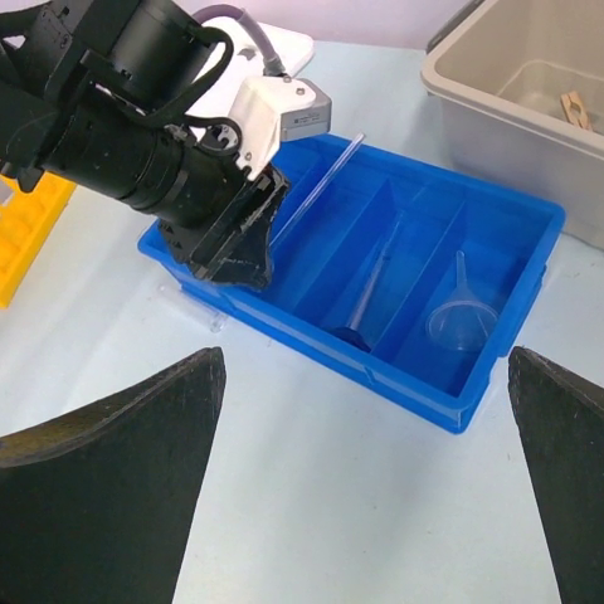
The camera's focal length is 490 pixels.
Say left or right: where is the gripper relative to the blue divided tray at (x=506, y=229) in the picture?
Left
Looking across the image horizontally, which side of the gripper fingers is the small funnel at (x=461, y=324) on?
Right
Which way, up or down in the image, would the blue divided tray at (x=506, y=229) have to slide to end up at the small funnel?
Down
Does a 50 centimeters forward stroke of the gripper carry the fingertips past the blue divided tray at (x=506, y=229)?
Yes
